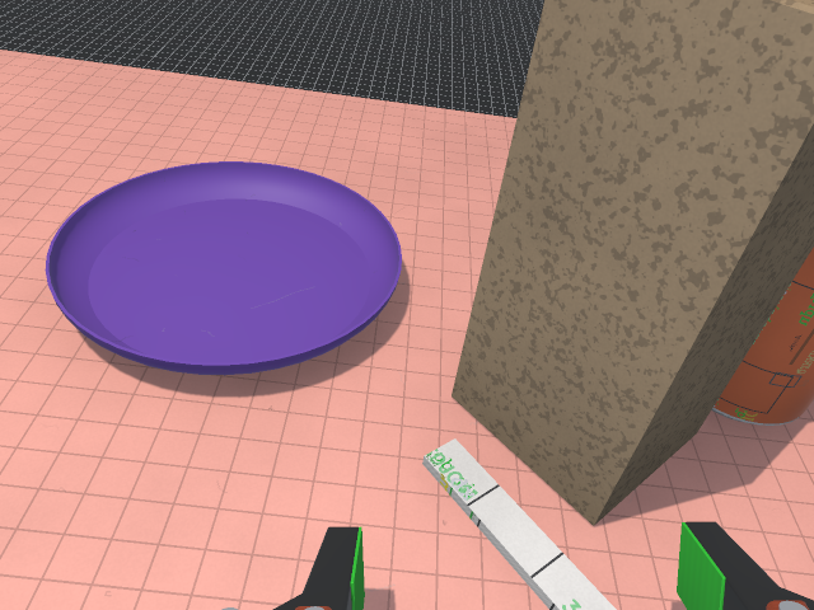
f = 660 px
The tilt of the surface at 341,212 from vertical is 50°.
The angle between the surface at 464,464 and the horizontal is 0°.
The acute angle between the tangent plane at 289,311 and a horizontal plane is 0°.
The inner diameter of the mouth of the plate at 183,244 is 12.8 centimetres.
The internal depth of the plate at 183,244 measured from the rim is 1.3 centimetres.
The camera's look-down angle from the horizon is 40°.
